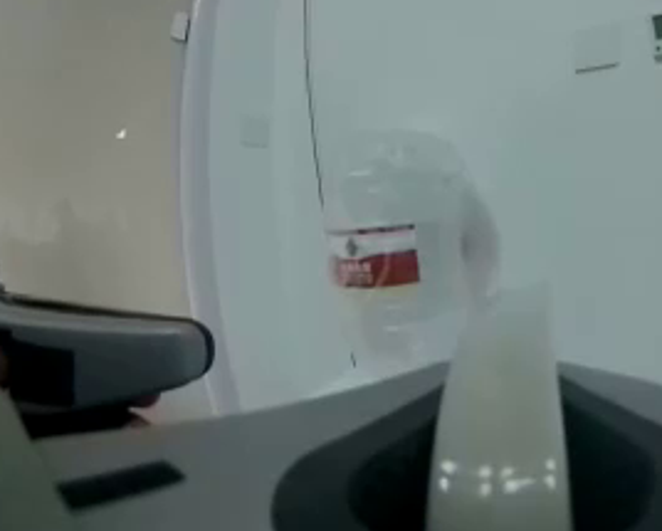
1. How far off is the surface at <203, 30> from whoever took this picture in centimetres? Tell me briefly.
Looks like 110.6 cm.
2. In the actual world, the surface at <203, 30> is how far from the surface at <263, 364> in centimetres? Tell me briefly.
Approximately 104.6 cm.
3. Estimate the distance between the camera and the surface at <263, 364>. I need it in centimetres. Tell me briefly.
127.6 cm, roughly.
4. How much is the distance from the surface at <396, 287> to the surface at <317, 322> in centimetres? Tell me briefly.
About 58.8 cm apart.
5. What's the camera's distance to the surface at <166, 258> in centimetres? Tell me briefly.
That's 116.4 cm.
